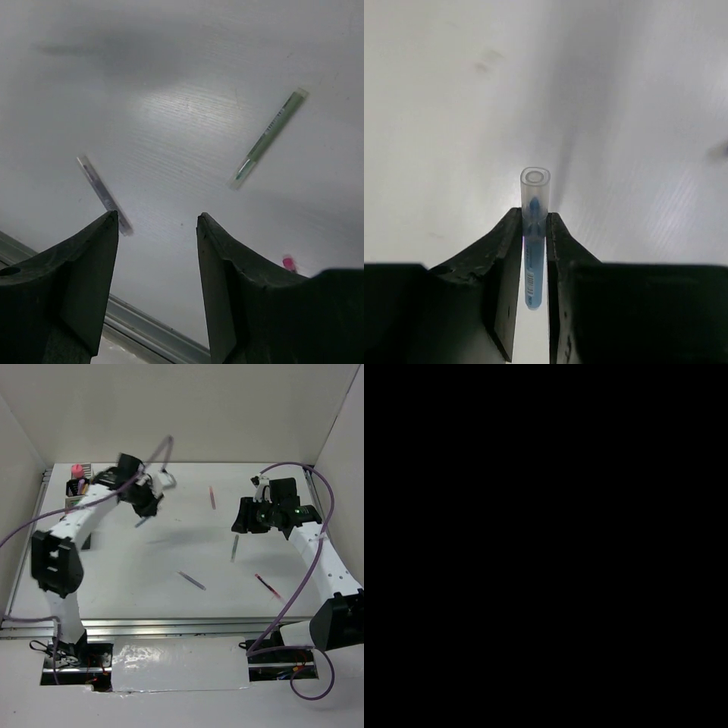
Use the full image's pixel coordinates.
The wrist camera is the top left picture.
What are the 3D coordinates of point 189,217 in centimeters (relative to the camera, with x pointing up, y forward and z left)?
(-4.1, 34.6, -0.9)

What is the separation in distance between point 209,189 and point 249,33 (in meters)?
0.17

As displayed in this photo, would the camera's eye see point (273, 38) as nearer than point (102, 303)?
No

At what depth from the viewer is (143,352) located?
0.40 metres

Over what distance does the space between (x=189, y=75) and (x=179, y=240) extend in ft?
0.62

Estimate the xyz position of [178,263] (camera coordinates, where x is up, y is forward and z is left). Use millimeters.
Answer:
(-98, 360, 4)

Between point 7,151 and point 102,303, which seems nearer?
point 102,303

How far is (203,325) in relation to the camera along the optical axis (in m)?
0.36

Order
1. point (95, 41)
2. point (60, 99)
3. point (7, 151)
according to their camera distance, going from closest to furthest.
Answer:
point (95, 41) → point (60, 99) → point (7, 151)

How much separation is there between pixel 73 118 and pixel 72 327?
1.120ft

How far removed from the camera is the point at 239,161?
31.8 cm

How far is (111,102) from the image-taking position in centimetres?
35.7

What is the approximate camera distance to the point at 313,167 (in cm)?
29.5

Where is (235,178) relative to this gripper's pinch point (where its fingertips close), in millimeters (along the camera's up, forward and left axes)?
(22, 172, -70)

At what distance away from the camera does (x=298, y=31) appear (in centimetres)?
28.2

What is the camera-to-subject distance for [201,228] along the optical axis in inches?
5.00

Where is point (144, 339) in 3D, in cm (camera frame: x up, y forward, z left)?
(-21.0, 39.5, 5.0)

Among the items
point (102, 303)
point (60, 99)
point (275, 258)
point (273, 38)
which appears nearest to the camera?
point (102, 303)

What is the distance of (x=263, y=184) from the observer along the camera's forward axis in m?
0.31

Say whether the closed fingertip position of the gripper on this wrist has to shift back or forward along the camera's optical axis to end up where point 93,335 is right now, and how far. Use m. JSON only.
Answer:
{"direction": "back", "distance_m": 0.048}

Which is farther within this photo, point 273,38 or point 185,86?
point 185,86

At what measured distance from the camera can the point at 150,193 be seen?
14.10 inches

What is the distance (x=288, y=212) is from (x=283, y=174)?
3.9 centimetres

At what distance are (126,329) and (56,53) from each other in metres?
0.38

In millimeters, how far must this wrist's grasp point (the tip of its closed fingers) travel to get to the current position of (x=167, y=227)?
212

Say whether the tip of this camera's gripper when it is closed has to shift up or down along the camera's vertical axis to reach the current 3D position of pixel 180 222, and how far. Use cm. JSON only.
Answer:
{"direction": "down", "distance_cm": 3.0}

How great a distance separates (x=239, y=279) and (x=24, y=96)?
0.43 metres
